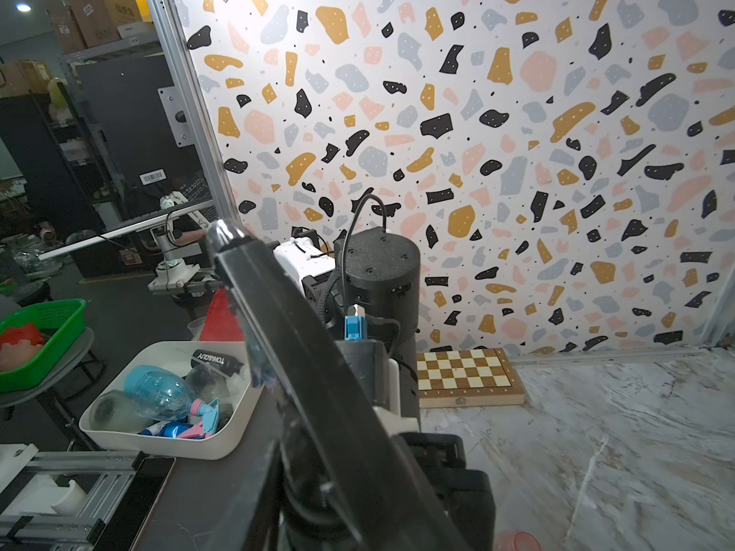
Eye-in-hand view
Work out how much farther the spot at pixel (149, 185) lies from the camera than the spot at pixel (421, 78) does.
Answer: 10.4 cm
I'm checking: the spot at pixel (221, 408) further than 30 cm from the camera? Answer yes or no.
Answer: yes
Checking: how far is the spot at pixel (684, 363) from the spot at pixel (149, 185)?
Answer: 118.8 cm
